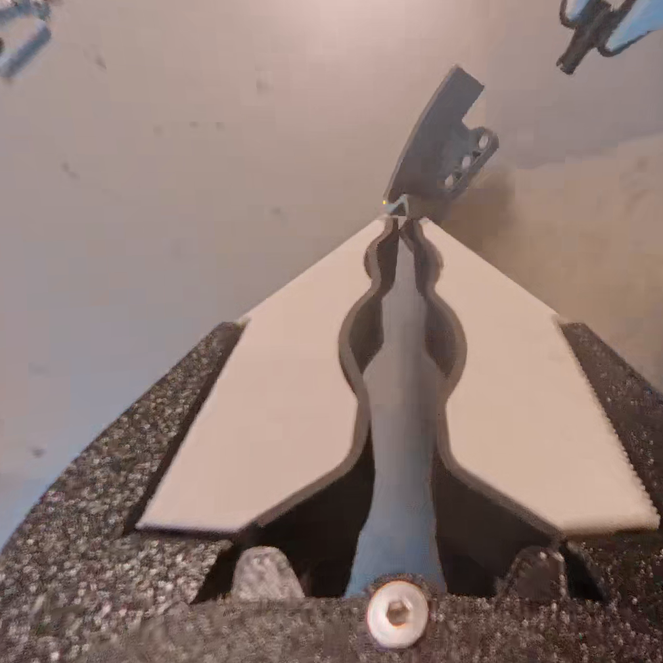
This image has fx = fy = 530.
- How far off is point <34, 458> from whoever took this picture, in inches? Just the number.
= 8
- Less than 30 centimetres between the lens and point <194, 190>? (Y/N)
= Y
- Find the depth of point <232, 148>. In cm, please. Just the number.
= 19
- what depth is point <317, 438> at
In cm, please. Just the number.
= 8
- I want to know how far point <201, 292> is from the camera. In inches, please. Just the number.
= 7
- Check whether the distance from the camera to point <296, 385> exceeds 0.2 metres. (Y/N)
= N
